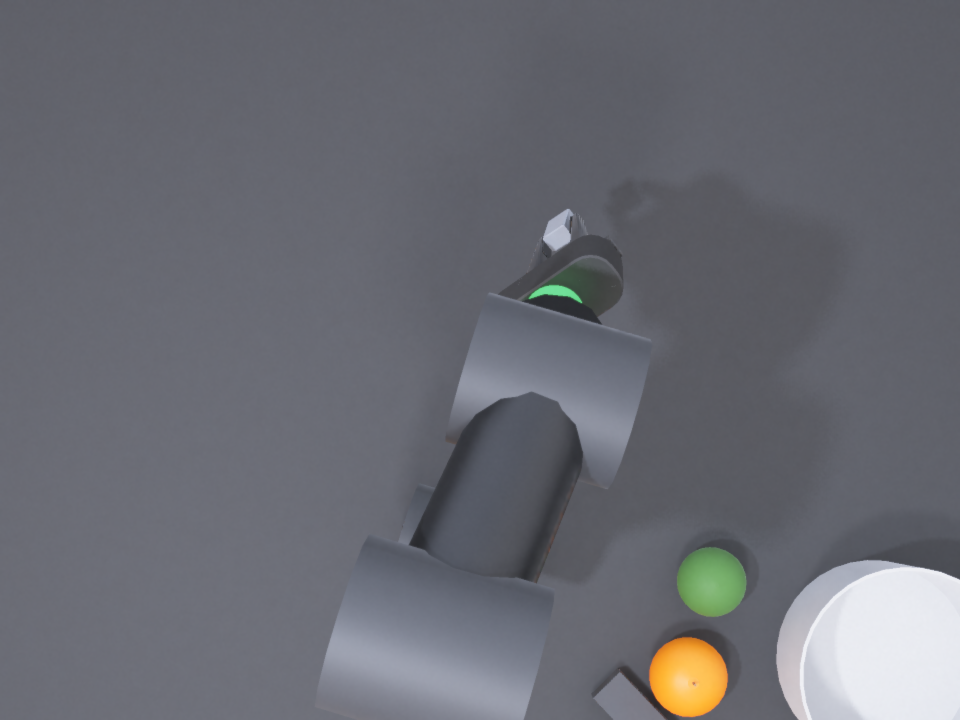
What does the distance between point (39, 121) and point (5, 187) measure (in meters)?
0.08

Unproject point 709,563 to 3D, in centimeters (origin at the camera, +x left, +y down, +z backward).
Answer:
(-21.9, 19.4, -124.6)

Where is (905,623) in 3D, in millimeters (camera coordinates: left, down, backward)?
(-422, 261, -1294)

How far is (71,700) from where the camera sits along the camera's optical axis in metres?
1.31

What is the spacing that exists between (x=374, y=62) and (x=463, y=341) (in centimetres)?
30.3

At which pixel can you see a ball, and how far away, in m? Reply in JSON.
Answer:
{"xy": [711, 582], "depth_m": 1.238}

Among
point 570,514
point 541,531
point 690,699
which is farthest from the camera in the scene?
point 570,514

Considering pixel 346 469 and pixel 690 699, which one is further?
pixel 346 469

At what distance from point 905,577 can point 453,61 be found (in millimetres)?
692

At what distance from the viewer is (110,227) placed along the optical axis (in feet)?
4.39

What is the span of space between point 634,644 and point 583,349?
1.826 feet

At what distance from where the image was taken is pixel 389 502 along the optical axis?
131.4 cm

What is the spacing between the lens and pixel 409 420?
1320 millimetres

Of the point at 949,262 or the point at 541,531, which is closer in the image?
the point at 541,531

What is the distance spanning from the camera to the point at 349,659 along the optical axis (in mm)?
709

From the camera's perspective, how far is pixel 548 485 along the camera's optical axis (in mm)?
796

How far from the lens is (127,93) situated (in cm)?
134.8

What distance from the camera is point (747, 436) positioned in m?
1.31
